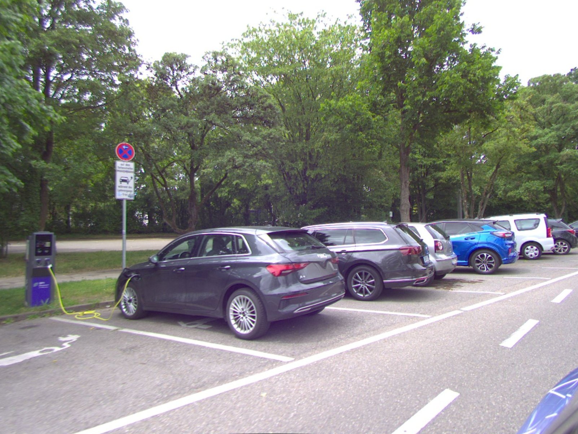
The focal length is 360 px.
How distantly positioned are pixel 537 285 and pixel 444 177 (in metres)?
17.4

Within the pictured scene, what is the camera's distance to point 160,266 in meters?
5.54

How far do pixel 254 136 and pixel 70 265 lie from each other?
8082 millimetres

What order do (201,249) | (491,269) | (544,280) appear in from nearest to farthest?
1. (201,249)
2. (544,280)
3. (491,269)

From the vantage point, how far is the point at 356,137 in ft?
52.3

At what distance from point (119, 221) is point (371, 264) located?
3171cm

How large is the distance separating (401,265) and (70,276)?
9.54 meters

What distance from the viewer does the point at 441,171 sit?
82.5 feet

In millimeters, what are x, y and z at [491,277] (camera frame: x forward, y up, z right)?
(8882, -1408, 4863)

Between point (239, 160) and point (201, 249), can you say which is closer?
point (201, 249)

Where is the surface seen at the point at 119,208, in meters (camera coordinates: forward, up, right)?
(33.40, 0.76, -16.13)

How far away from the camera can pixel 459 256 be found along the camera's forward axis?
10316 mm

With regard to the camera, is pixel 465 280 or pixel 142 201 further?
pixel 142 201

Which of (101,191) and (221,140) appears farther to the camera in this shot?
(101,191)

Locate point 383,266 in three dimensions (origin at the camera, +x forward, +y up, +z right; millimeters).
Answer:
(6666, -874, 1730)

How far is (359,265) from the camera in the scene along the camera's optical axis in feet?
22.7

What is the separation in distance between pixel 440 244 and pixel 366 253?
2.41 m

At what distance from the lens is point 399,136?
50.6ft

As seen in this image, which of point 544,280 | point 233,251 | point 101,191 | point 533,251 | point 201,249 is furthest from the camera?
point 101,191

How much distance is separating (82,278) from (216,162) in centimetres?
604

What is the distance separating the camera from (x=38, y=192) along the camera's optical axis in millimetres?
13404

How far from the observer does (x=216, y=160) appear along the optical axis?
543 inches

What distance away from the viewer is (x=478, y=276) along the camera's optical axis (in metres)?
9.31
